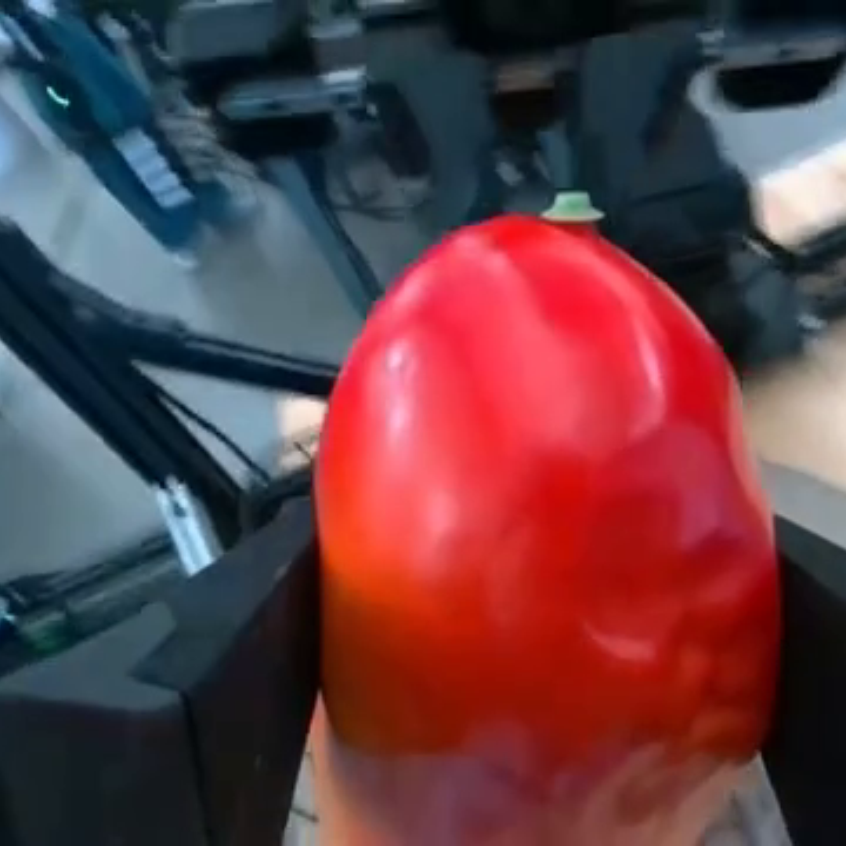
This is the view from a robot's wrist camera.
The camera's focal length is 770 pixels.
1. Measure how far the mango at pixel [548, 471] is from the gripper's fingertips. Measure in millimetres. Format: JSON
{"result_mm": 35}
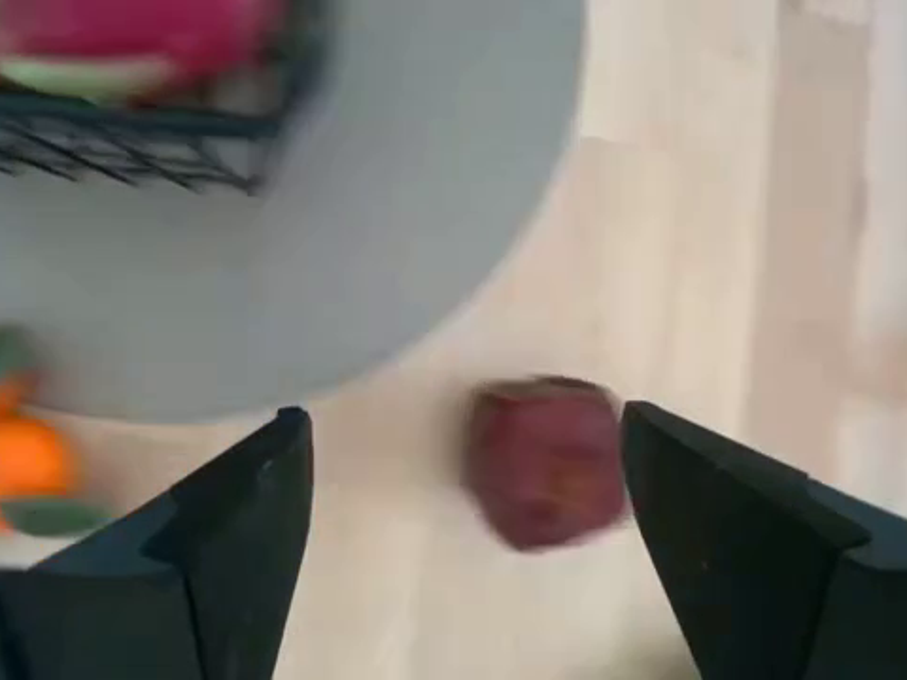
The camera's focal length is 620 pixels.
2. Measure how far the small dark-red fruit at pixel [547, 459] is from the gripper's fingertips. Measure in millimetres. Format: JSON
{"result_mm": 100}
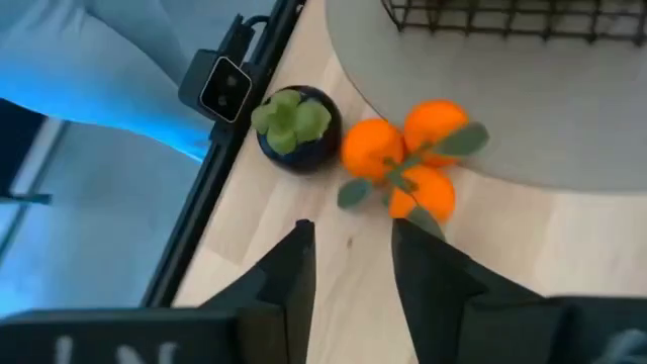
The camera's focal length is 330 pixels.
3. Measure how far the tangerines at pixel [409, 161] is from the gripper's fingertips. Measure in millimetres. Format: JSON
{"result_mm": 110}
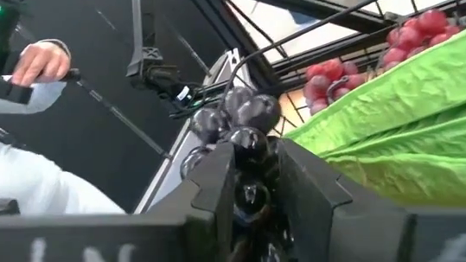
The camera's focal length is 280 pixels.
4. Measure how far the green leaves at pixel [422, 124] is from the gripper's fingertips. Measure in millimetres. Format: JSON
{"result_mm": 78}
